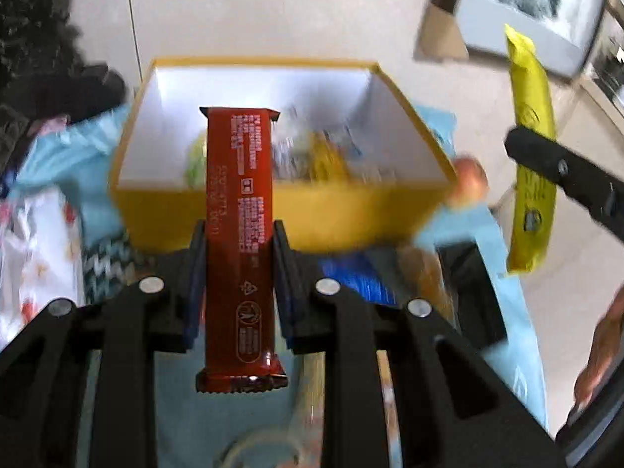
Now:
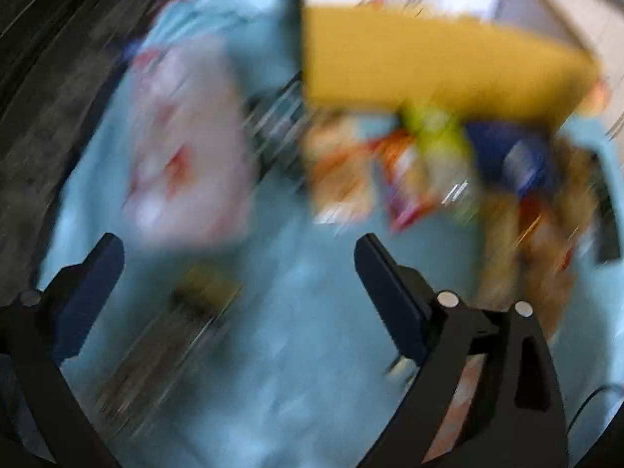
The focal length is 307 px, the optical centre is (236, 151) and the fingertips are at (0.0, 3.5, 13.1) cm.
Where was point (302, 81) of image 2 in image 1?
[129, 235]
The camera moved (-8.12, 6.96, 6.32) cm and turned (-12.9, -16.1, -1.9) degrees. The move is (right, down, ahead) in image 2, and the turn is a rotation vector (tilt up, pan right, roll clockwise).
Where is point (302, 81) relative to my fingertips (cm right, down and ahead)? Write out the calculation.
In image 1: (129, 235)
Lens distortion: too large to triangulate
Depth by eye ≈ 30.3 cm
Right of the camera ≈ 6.7 cm
Down from the camera ≈ -7.2 cm
Offset = (right, down, depth) − fingertips = (6.7, -7.2, 30.3) − (0.0, 3.5, 13.1) = (6.7, -10.7, 17.2) cm
Between the fingers? no
